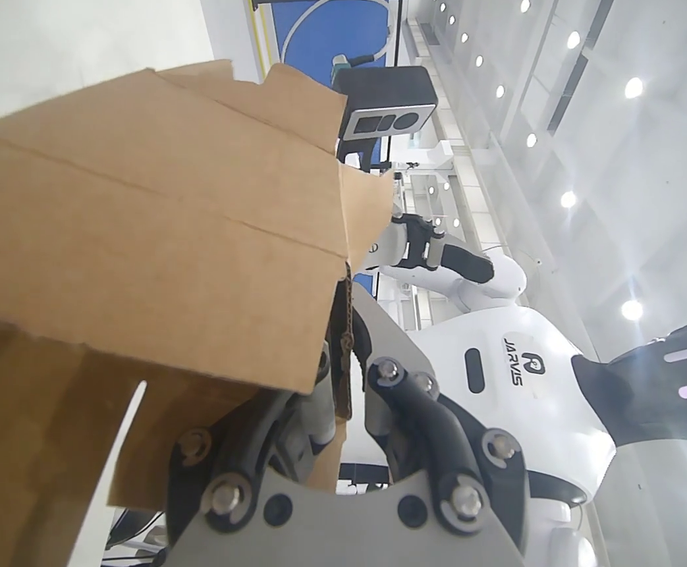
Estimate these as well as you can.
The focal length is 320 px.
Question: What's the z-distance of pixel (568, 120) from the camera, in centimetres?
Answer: Depth: 439 cm.

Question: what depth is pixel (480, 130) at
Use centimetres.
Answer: Close to 591 cm.

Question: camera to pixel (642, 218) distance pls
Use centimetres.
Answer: I'd say 351 cm.

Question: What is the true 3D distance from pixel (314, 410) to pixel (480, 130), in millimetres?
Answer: Somewhere around 7044 mm.

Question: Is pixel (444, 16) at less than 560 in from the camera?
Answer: Yep.

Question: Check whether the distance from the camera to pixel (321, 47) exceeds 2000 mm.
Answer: Yep.

